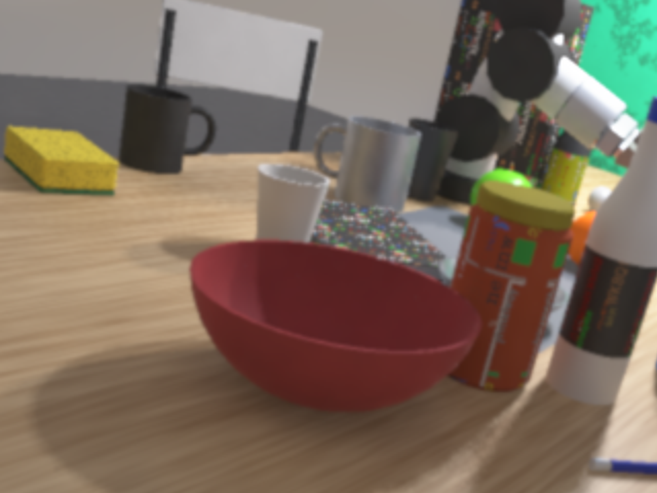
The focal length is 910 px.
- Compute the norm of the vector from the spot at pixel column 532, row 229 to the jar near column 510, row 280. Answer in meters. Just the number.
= 0.039
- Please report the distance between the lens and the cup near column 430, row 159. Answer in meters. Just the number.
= 1.196
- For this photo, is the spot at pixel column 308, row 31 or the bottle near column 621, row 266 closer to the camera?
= bottle near column 621, row 266
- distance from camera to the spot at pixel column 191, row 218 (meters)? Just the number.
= 0.931
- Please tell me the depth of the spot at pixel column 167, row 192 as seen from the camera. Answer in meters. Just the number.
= 1.006
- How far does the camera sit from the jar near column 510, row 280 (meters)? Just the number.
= 0.629
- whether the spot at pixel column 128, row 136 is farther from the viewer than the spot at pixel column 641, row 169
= Yes
